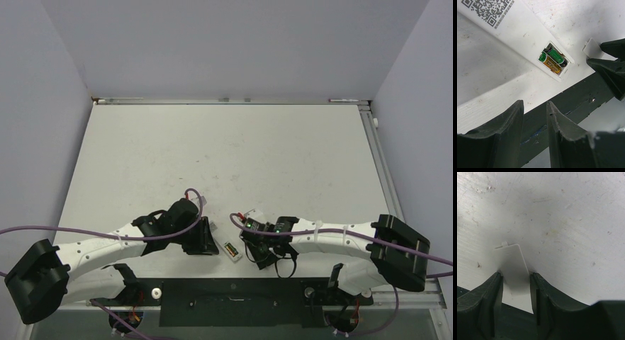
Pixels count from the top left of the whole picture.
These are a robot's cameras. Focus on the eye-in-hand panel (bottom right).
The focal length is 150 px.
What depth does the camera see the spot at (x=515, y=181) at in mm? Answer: Depth: 101mm.
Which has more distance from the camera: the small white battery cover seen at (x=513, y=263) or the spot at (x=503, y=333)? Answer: I'd go with the spot at (x=503, y=333).
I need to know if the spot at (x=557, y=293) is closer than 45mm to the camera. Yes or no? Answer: No
